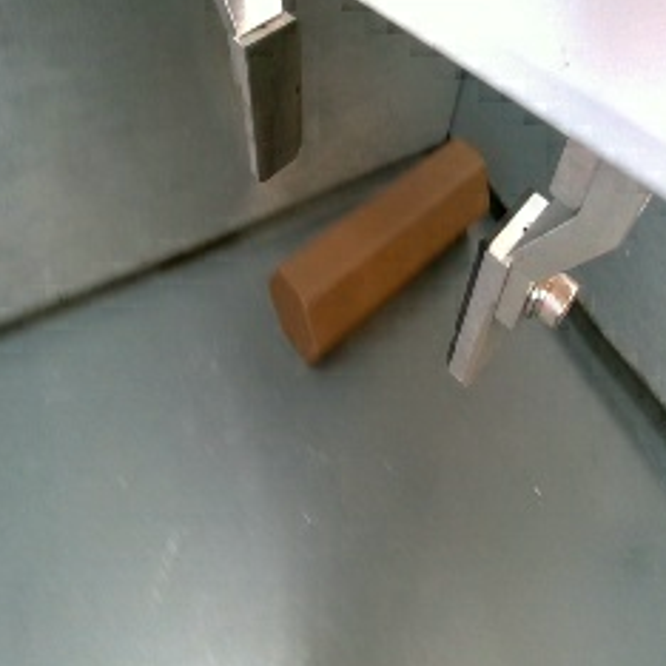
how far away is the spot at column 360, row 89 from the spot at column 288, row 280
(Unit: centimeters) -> About 9.4 cm
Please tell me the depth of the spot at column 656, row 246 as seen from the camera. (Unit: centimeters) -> About 17.2 cm
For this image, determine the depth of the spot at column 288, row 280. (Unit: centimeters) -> About 15.8 cm
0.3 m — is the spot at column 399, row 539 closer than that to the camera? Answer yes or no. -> Yes
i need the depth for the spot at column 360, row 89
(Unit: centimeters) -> About 21.1 cm
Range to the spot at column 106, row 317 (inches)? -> About 7.2 in
